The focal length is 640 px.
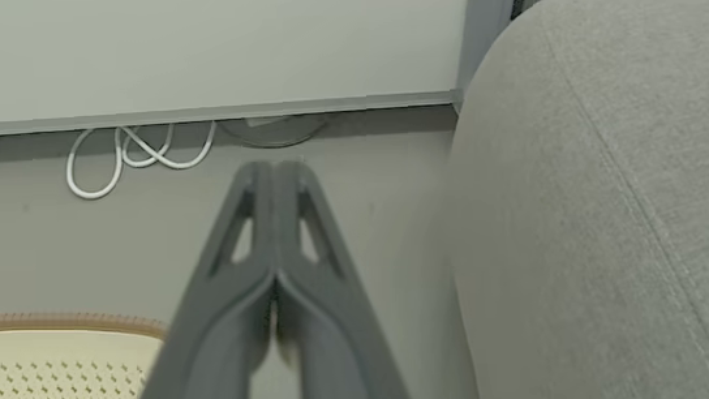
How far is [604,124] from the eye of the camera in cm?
34.9

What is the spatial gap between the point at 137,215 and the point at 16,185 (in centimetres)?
18.7

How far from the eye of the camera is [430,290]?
2.277ft

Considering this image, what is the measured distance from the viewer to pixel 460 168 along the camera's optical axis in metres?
0.524

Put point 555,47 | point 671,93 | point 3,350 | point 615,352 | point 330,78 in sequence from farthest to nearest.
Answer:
point 330,78
point 3,350
point 555,47
point 671,93
point 615,352

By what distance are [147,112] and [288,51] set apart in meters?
0.198

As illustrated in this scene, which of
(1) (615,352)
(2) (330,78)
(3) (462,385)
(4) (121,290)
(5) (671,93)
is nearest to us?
(1) (615,352)

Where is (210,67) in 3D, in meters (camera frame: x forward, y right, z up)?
(0.747, -0.174, 0.160)

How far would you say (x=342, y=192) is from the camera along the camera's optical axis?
0.796 m

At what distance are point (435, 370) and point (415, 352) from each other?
25mm

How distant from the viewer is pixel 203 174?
2.691 feet

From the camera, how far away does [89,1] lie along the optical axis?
66.8 centimetres

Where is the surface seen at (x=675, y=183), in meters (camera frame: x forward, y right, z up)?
(0.304, 0.144, 0.008)

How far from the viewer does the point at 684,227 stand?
288 millimetres

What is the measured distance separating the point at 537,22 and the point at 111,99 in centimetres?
53.2

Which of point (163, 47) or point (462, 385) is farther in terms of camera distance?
point (163, 47)

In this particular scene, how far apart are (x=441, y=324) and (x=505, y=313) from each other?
26.7 cm

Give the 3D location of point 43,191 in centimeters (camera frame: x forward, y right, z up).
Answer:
(79.2, -40.5, 1.0)

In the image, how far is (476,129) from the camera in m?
0.476

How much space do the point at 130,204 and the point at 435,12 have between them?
0.437 metres

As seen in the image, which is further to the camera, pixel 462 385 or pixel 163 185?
pixel 163 185

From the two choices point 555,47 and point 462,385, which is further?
point 462,385

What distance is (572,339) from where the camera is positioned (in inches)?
12.45
